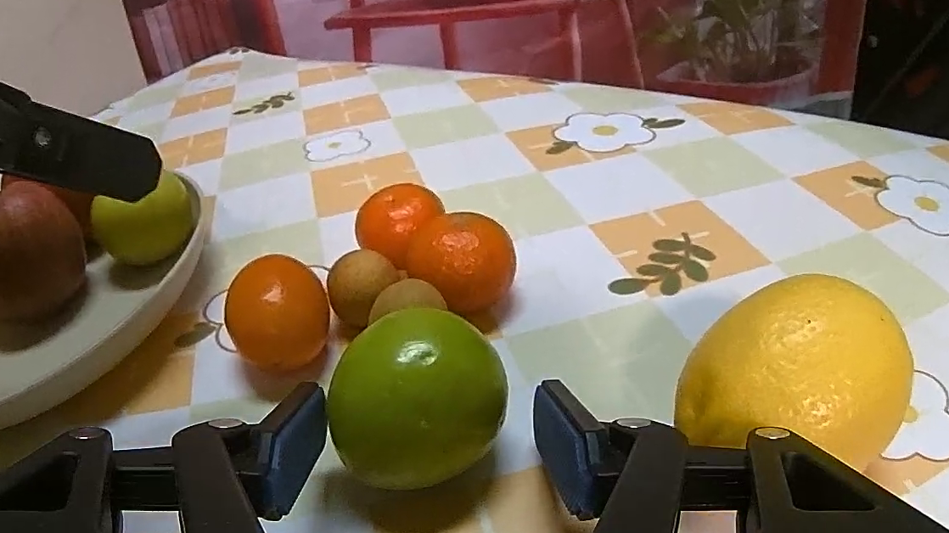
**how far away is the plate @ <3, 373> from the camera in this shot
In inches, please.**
About 8.8 in

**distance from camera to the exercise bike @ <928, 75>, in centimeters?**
About 88.0 cm

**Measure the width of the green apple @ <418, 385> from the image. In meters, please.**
About 0.041 m

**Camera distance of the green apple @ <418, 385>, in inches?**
About 5.0 in

